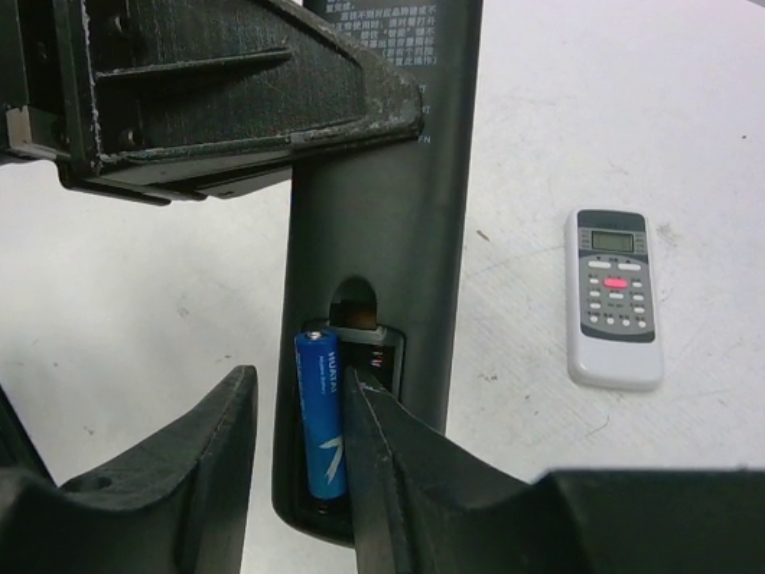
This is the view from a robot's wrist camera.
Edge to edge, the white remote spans five centimetres.
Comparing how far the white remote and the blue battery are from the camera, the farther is the white remote.
